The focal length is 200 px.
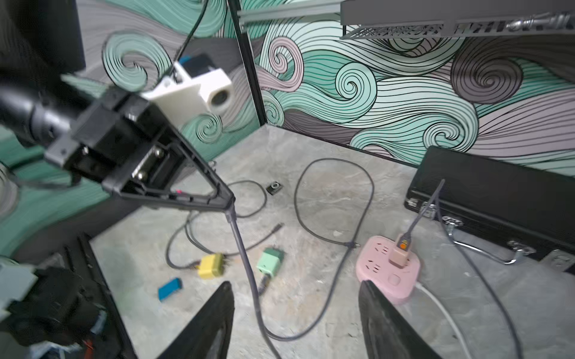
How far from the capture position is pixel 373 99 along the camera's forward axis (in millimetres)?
612

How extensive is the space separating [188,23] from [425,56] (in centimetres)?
67.6

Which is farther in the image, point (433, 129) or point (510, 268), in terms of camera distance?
point (433, 129)

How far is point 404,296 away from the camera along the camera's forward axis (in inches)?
13.24

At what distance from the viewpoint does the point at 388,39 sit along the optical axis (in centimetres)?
50.7

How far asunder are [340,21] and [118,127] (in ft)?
1.427

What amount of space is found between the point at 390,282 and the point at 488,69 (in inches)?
18.25

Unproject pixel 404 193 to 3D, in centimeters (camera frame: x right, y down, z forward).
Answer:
(29.4, 4.0, 53.4)

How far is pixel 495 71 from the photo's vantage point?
0.425m

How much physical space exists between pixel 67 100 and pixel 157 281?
421 mm

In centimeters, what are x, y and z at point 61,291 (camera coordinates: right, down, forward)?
(-37.6, 17.3, 32.8)

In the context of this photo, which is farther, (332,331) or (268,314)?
(268,314)

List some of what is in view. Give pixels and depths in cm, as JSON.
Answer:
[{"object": "green adapter", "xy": [270, 262], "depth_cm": 41.4}]

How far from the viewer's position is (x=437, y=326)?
327 mm

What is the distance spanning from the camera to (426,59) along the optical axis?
0.483 m

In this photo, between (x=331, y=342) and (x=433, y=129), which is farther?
(x=433, y=129)

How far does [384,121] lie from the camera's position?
629 millimetres

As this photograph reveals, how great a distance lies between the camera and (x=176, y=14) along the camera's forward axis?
1.944ft
